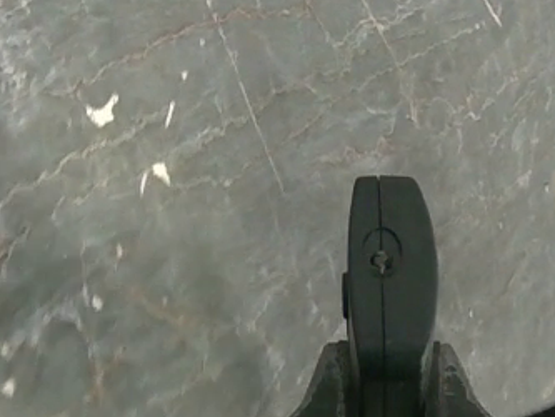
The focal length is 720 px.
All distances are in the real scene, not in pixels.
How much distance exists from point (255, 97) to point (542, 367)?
32.9 centimetres

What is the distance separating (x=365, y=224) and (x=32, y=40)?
0.12 meters

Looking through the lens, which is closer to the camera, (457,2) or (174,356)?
(174,356)

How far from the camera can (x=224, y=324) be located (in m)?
0.24

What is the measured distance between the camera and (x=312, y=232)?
27.7 cm

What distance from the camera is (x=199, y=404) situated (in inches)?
9.39

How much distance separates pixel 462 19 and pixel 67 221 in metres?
0.23

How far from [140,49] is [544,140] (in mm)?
308

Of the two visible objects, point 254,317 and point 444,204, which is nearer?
point 254,317

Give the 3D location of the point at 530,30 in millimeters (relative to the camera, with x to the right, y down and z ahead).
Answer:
(150, -106, 417)

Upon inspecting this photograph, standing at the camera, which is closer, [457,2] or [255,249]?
[255,249]

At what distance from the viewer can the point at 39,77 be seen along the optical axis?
19.4cm

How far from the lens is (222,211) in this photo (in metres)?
0.24

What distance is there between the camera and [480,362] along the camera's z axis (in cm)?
39.7

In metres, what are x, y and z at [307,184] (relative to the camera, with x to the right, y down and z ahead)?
(0.012, -0.009, 0.273)

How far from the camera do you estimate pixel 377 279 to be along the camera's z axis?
0.363 ft

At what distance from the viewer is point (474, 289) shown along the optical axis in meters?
0.38

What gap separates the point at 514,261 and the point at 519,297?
0.03 meters

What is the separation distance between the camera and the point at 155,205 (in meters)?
0.22

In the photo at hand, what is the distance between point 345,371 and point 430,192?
230mm

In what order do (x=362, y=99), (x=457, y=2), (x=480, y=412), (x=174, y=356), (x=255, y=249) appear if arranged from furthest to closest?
(x=457, y=2) → (x=362, y=99) → (x=255, y=249) → (x=174, y=356) → (x=480, y=412)

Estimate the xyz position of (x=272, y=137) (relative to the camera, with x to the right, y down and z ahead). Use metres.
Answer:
(-0.001, -0.024, 0.257)

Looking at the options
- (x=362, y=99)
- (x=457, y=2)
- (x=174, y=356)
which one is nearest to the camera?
(x=174, y=356)
